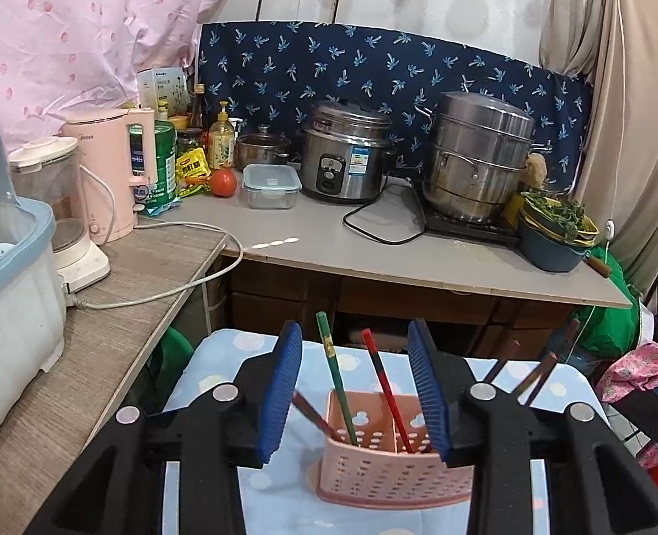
measured depth of the spot at column 370, row 27: 34.9 inches
the spot at column 98, row 185 observed depth: 19.9 inches
foreground pick, the spot at column 356, row 92 vs the spot at column 309, row 267: the spot at column 309, row 267
camera depth of the spot at column 330, row 524: 11.4 inches
depth of the spot at column 628, row 197: 35.3 inches
distance from the spot at column 98, row 185 to the spot at column 370, row 27: 36.0 inches
measured distance the spot at column 518, row 63 to the spot at column 330, row 524: 51.4 inches
the spot at column 518, row 63 camera depth: 34.4 inches
